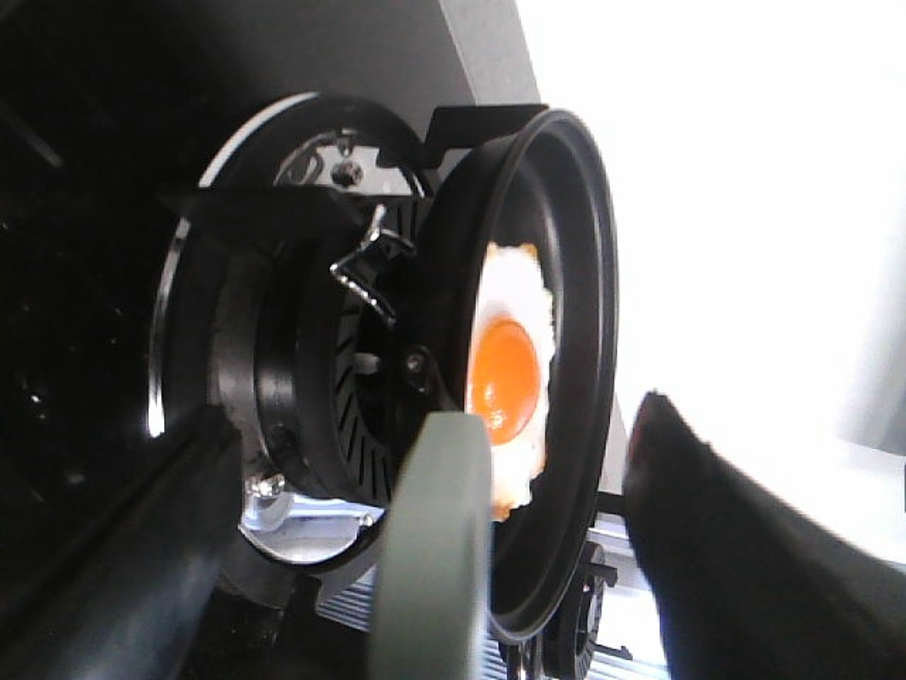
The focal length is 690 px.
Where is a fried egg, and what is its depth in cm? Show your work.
Position in the image: (511, 350)
Edge pixels: (497, 520), (521, 245)
Size in the image = sqrt((521 - 497)^2 + (520 - 245)^2) = 276 px
Real size: about 9.6 cm
Depth = focal length * real size / size in the image = 690 * 9.6 / 276 = 24.0 cm
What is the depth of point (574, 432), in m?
0.296
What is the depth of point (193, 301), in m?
0.183
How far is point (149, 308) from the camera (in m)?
0.186
